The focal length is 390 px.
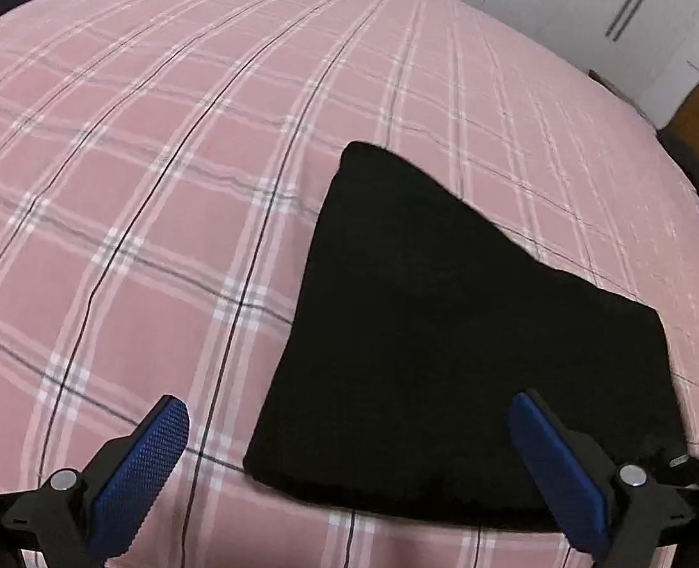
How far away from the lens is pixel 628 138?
85.1 centimetres

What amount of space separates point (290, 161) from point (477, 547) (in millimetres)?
312

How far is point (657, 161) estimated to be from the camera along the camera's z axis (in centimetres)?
87.5

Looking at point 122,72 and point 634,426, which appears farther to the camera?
point 122,72

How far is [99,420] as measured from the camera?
0.17m

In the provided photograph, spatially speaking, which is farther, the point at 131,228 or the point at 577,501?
the point at 131,228

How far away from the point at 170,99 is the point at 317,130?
14.5 cm

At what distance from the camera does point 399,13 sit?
2.329ft

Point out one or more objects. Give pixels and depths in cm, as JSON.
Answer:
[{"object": "black fabric pants", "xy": [451, 350], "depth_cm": 24.7}, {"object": "pink plaid bed", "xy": [105, 196], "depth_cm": 23.6}]

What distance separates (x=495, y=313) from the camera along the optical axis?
27.8 centimetres

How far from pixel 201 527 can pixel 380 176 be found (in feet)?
0.93

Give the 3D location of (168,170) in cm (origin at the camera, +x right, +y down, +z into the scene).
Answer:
(-13.6, -8.5, 26.7)

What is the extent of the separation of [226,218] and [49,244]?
0.13 metres

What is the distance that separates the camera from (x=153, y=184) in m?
0.26

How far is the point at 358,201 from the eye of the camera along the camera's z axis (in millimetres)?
295

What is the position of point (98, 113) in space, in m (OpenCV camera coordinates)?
(-0.224, -0.152, 0.279)

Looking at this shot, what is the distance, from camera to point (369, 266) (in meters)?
0.26
